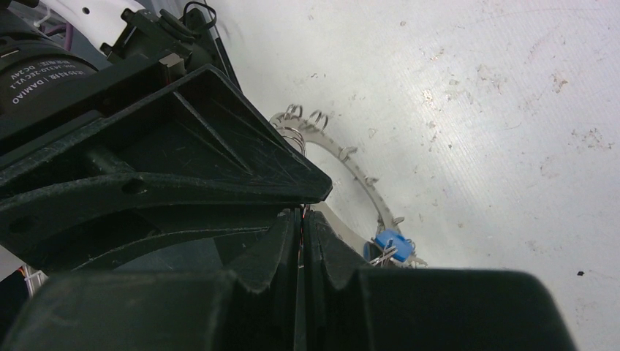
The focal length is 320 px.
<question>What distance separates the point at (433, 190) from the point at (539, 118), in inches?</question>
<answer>I'd say 5.4 inches.</answer>
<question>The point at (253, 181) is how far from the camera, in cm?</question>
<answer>It's roughly 13.7 centimetres from the lens.</answer>
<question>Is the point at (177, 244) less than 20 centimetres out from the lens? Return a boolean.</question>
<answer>True</answer>
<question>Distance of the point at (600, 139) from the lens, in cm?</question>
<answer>It's 33.0 centimetres away.</answer>
